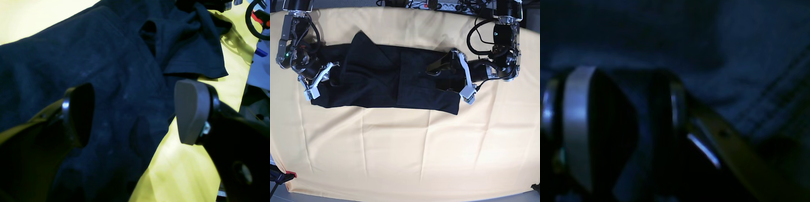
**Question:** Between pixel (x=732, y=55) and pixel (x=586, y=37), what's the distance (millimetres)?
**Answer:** approx. 56 millimeters

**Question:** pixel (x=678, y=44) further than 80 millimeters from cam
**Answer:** yes

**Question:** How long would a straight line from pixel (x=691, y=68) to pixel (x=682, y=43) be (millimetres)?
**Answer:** approx. 10 millimeters

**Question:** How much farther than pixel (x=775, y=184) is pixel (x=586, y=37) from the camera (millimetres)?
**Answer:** approx. 50 millimeters

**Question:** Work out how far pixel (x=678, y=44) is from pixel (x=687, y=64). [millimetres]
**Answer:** approx. 8 millimeters

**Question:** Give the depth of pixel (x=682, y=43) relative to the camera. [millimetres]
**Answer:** approx. 117 millimeters

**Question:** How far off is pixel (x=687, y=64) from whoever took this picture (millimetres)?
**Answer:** approx. 119 millimeters

